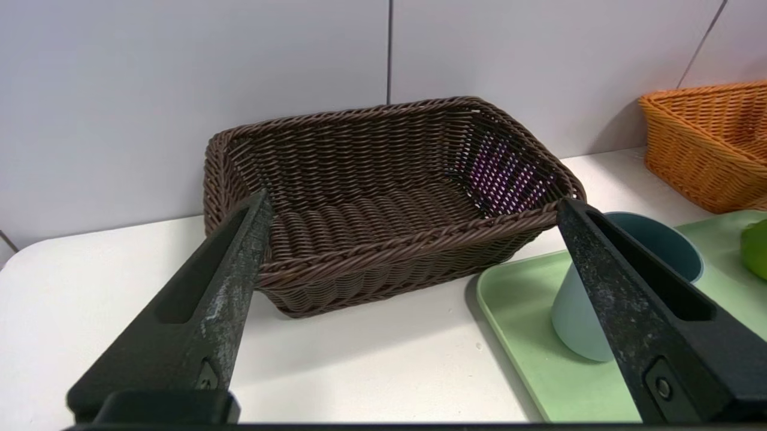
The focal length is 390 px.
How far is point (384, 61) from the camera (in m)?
0.377
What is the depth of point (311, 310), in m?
0.325
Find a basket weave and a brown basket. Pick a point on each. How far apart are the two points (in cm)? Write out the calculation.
Basket weave: at (701, 165), depth ≈ 43.3 cm
Brown basket: at (416, 187), depth ≈ 45.9 cm
Difference across the image ≈ 32.3 cm
Depth difference = 45.9 - 43.3 = 2.6 cm
Total distance = sqrt(difference across the image^2 + depth difference^2) = sqrt(32.3^2 + 2.6^2) = 32.4 cm
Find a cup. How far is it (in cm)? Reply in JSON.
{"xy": [573, 316], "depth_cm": 29.1}
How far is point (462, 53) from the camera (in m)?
0.394
